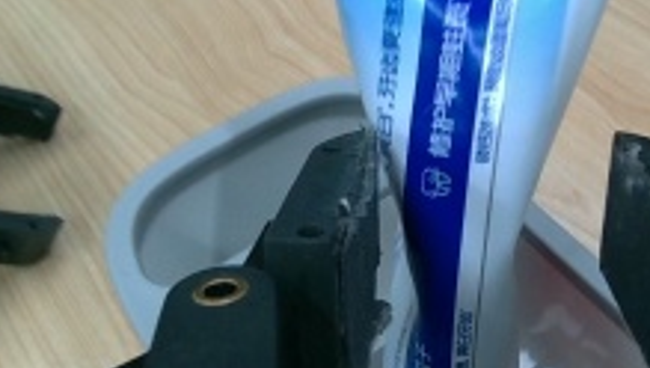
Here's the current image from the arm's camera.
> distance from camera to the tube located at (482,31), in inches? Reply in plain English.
Looking through the camera, the tube located at (482,31) is about 3.6 inches away.
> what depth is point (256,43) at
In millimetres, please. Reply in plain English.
The camera is separated from point (256,43) by 347 millimetres.
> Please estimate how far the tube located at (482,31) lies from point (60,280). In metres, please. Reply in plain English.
The real-world distance between the tube located at (482,31) and point (60,280) is approximately 0.238 metres.
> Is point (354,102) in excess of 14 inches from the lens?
Nope.
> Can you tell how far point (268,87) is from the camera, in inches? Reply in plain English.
From where the picture was taken, point (268,87) is about 12.8 inches away.
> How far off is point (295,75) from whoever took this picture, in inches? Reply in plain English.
The camera sees point (295,75) at a depth of 12.9 inches.
